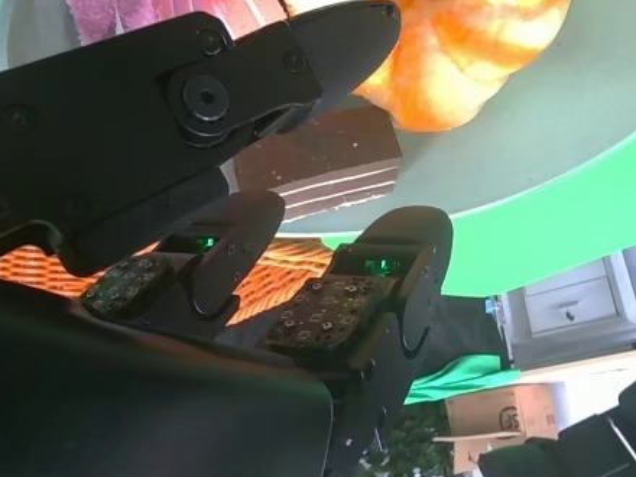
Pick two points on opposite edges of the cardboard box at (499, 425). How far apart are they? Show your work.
Real size ~ 53.9 cm
Edge pixels: (437, 439), (554, 413)
Size in pixels = sqrt((554 - 437)**2 + (439 - 413)**2) = 120 px
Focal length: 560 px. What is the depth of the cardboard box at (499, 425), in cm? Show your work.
Distance from the camera = focal length * real size / size in pixels = 560 * 53.9 / 120 = 251.5 cm
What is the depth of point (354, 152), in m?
0.22
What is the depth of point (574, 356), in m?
2.25
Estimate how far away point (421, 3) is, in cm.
20.1
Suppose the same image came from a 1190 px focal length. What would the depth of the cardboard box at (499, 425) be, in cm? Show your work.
Distance from the camera = focal length * real size / size in pixels = 1190 * 53.9 / 120 = 534.5 cm
